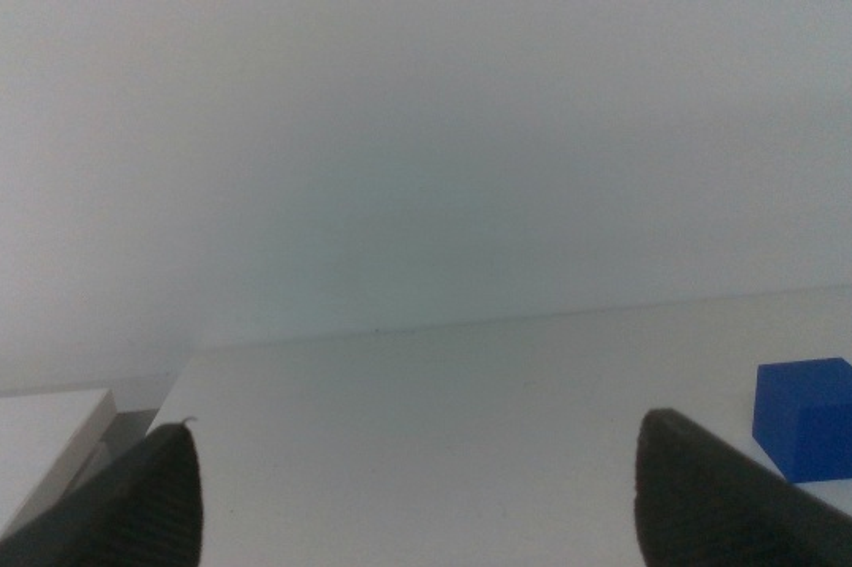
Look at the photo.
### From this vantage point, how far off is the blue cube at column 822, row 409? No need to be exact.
0.39 m

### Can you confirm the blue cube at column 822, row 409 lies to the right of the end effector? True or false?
true

